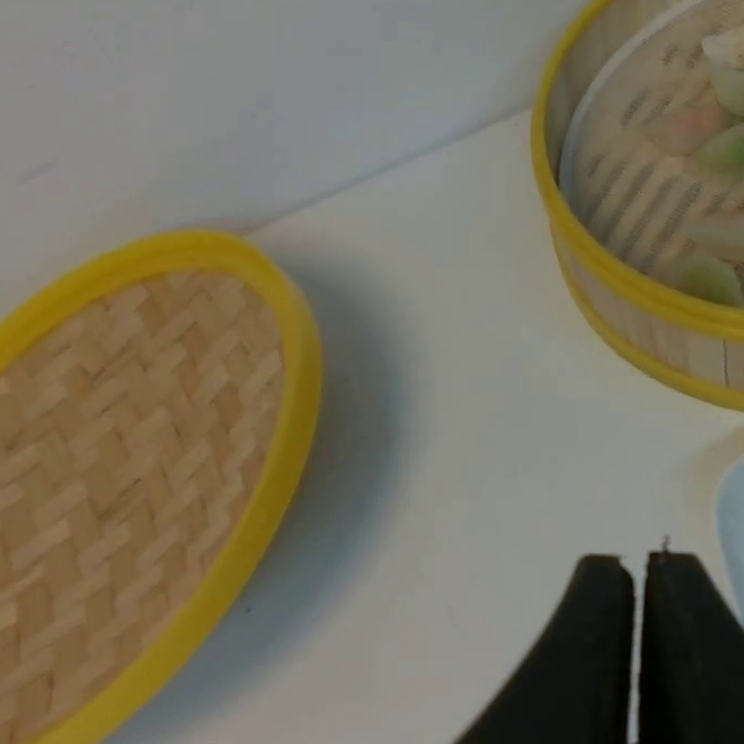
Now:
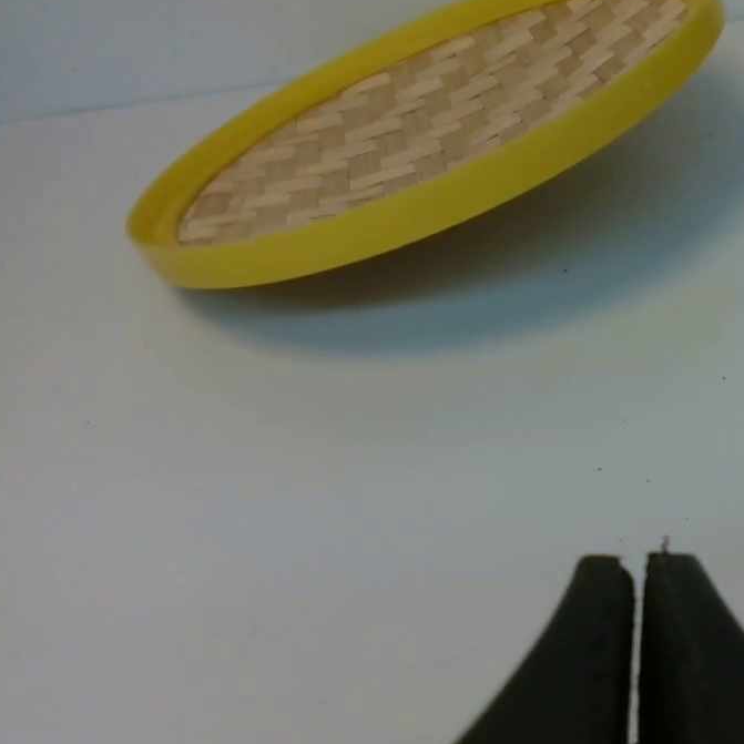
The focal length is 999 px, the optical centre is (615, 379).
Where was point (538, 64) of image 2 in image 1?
[160, 360]
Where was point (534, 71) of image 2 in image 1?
[159, 369]
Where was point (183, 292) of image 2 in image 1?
out of view
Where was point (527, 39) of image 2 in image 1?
[140, 318]
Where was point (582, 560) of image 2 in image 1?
on the gripper
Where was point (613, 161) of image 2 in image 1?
hidden
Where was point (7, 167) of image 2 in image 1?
out of view
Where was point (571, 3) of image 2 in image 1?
[172, 270]
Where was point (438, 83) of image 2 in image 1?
[65, 381]
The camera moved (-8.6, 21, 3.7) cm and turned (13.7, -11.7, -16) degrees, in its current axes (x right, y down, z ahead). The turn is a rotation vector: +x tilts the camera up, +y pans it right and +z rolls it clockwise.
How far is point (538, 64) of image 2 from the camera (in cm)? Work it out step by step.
Same point in image 1: (160, 360)
Lens distortion: small
Without the rotation = (160, 360) rotated by (-13.7, 11.7, 16) degrees = (372, 501)
Shift in y = 501 - 64 = 437 px
Pixels from centre = 501 - 379 = 122 px
Depth = (focal length * move down - pixels from centre * move ahead) / shift = (999 * 21 - 122 * 3.7) / 437 = (20979 - 451.4) / 437 = 20527.6 / 437 = 47.0 cm
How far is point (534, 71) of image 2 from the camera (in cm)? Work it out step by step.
Same point in image 1: (159, 369)
Lens distortion: small
Without the rotation = (159, 369) rotated by (-13.7, 11.7, 16) degrees = (369, 509)
Shift in y = 509 - 71 = 438 px
Pixels from centre = 509 - 379 = 130 px
Depth = (focal length * move down - pixels from centre * move ahead) / shift = (999 * 21 - 130 * 3.7) / 438 = (20979 - 481) / 438 = 20498 / 438 = 46.8 cm
